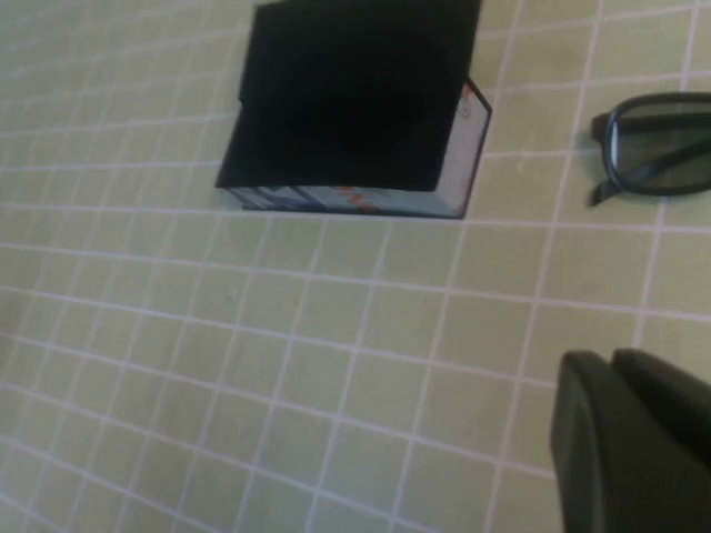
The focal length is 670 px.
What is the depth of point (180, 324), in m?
0.48
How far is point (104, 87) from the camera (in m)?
0.64
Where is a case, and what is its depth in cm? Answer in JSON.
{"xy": [356, 106], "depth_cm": 39.1}
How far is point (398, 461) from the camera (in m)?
0.36
